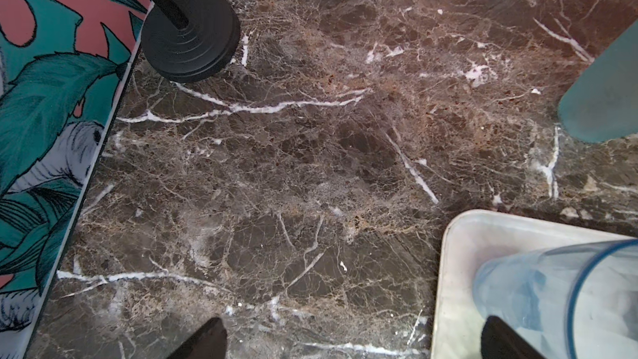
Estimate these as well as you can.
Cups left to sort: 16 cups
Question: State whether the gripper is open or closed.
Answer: The gripper is open.

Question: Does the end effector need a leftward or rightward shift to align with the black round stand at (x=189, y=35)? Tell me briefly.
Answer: Left, judging by the image.

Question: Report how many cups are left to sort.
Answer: There are 16 cups left to sort.

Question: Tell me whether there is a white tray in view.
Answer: Yes, there is a white tray in view.

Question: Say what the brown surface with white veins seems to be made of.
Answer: It seems to be made of marble or a similar polished stone.

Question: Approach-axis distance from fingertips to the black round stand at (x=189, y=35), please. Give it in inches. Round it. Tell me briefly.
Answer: Looks like 11 inches.

